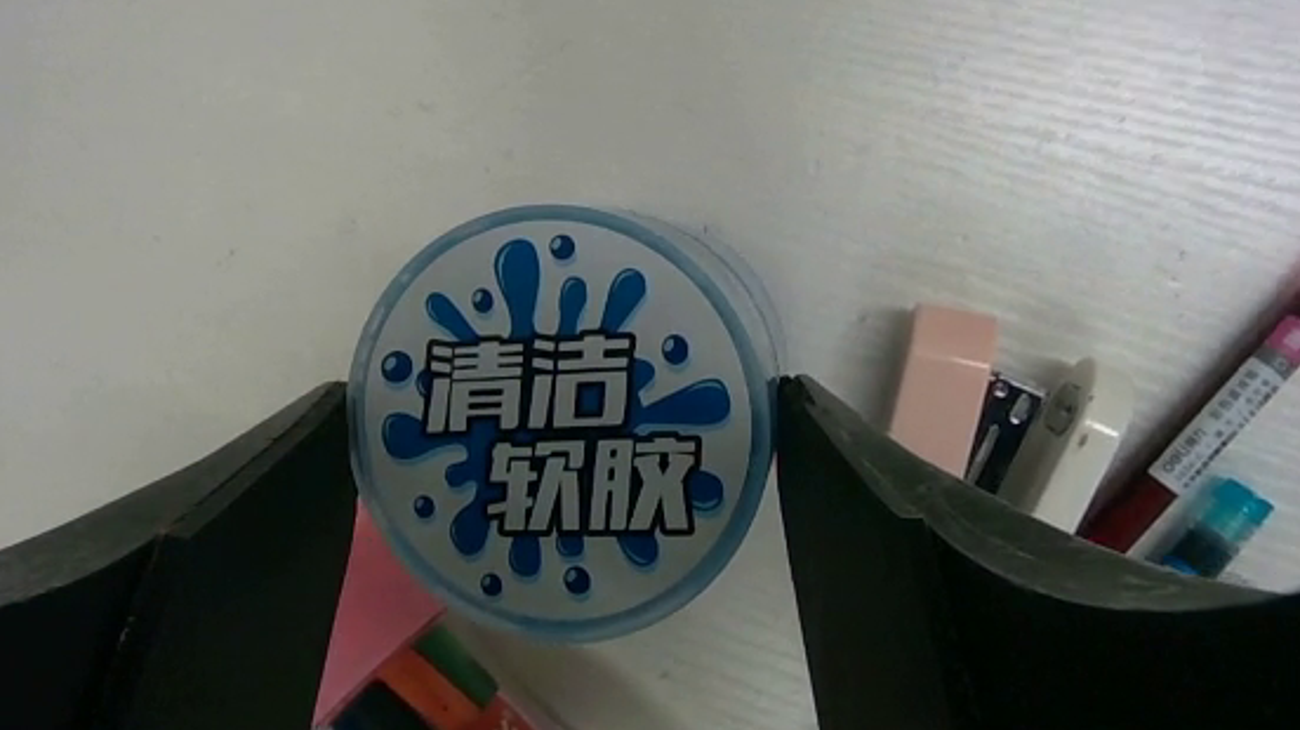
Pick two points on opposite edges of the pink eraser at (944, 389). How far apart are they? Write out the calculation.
True size ≈ 1.5 cm
Edge pixels: (902, 381), (982, 398)
Apparent size = √((982 - 902)² + (398 - 381)²) = 82 px
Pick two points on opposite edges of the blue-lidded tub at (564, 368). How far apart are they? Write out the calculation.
True size ≈ 6.2 cm
Edge pixels: (549, 636), (573, 208)
Apparent size = √((573 - 549)² + (636 - 208)²) = 429 px
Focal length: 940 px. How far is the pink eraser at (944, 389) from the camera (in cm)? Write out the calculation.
Depth = focal length · true size / apparent size = 940 · 1.5 / 82 = 17.2 cm
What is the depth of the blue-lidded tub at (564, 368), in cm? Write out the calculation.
Depth = focal length · true size / apparent size = 940 · 6.2 / 429 = 13.6 cm
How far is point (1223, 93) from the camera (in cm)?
18.3
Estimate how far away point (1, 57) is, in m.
0.25
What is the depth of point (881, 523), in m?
0.09
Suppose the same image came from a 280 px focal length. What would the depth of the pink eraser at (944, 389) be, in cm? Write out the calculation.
Depth = focal length · true size / apparent size = 280 · 1.5 / 82 = 5.1 cm
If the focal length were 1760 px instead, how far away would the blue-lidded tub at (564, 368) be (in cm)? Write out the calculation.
Depth = focal length · true size / apparent size = 1760 · 6.2 / 429 = 25.4 cm
